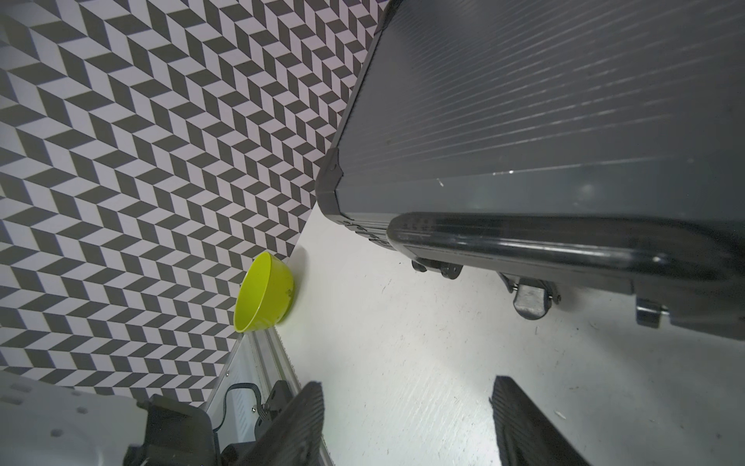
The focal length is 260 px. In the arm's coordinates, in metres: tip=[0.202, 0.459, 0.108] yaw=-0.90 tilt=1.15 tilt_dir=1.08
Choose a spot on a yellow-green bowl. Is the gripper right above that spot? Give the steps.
Yellow-green bowl: pixel (265, 293)
Spot straight below the gripper: (502, 398)
Offset right in the picture ≈ -0.275 m
Offset up in the picture ≈ 0.116 m
Picture right, in the arm's axes = (cos(yaw), sin(yaw)) = (cos(-0.90), sin(-0.90)) = (0.622, -0.783)
Picture up, in the arm's axes = (-sin(yaw), cos(yaw)) = (0.783, 0.622)
Move = offset right × picture right + offset up × picture up = -0.275 × (0.622, -0.783) + 0.116 × (0.783, 0.622) = (-0.080, 0.287) m
Goal = tip + move = (0.202, 0.459) + (-0.080, 0.287) = (0.122, 0.746) m
Distance to move = √((-0.080)² + 0.287²) = 0.298 m
Lined up (within 0.02 m)? 0.298 ≥ 0.02, so no
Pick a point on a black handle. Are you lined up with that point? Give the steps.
Black handle: pixel (543, 242)
Spot straight below the gripper: (502, 398)
Offset right in the picture ≈ 0.059 m
Offset up in the picture ≈ 0.036 m
Picture right, in the arm's axes = (cos(yaw), sin(yaw)) = (cos(-0.90), sin(-0.90)) = (0.622, -0.783)
Picture up, in the arm's axes = (-sin(yaw), cos(yaw)) = (0.783, 0.622)
Move = offset right × picture right + offset up × picture up = 0.059 × (0.622, -0.783) + 0.036 × (0.783, 0.622) = (0.065, -0.024) m
Goal = tip + move = (0.202, 0.459) + (0.065, -0.024) = (0.267, 0.435) m
Distance to move = √(0.065² + (-0.024)²) = 0.069 m
Lined up (within 0.02 m)? 0.069 ≥ 0.02, so no
